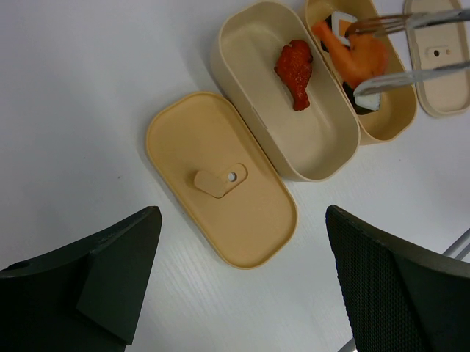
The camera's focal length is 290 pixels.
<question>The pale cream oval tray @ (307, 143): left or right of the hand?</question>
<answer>right</answer>
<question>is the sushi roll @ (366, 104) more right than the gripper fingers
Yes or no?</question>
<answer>Yes.</answer>
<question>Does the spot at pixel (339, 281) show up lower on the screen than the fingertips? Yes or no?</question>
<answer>Yes.</answer>
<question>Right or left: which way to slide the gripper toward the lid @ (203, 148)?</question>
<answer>left</answer>
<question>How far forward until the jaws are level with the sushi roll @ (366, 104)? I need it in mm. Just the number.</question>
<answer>204</answer>
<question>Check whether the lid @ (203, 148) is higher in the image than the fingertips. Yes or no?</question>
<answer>Yes.</answer>
